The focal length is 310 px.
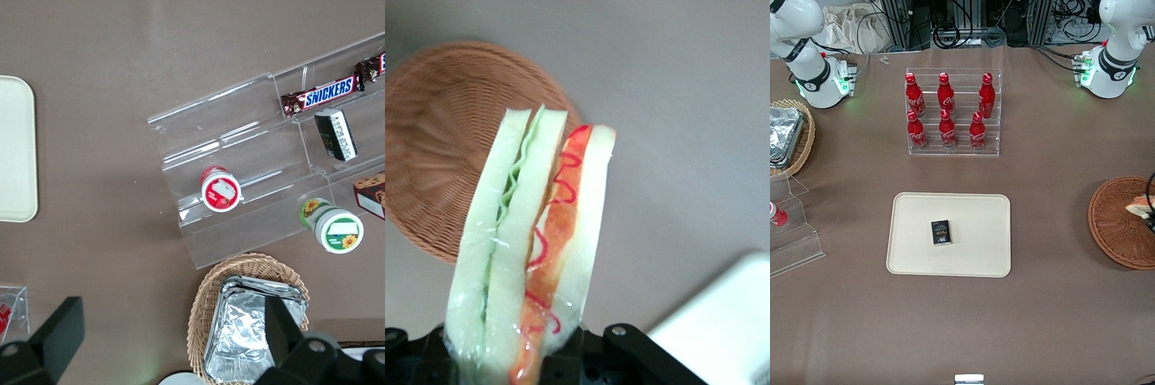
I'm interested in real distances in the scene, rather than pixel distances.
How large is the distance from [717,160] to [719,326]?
264mm

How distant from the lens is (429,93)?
0.398 metres

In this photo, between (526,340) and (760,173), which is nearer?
(526,340)

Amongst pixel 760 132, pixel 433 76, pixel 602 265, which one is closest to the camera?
pixel 433 76

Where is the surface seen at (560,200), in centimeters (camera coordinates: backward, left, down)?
(-11.6, 0.7, 0.3)

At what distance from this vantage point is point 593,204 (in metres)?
0.117

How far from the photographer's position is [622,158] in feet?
1.423

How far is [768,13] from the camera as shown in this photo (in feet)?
1.249

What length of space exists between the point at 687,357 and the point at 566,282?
1.680 ft

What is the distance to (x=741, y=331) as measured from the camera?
49.7cm

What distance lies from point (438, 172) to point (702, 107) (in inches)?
14.49

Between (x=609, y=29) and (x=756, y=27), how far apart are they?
0.172 metres

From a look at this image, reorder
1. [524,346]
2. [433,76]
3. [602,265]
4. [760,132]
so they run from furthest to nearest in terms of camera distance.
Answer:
[602,265]
[760,132]
[433,76]
[524,346]

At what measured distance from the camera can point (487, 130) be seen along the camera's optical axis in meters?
0.417

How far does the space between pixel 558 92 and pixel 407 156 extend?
0.783 ft

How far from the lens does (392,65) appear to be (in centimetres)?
40.7

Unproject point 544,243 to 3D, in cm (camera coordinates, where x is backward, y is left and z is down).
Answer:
(-10.8, 1.2, 1.8)

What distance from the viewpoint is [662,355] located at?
9.3cm

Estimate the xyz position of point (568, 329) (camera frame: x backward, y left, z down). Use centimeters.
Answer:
(-10.0, 0.3, 4.4)

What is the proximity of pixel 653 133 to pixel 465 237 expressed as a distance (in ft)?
1.171

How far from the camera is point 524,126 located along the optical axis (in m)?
0.134

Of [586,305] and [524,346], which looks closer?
[524,346]

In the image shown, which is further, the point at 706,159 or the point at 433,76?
the point at 706,159
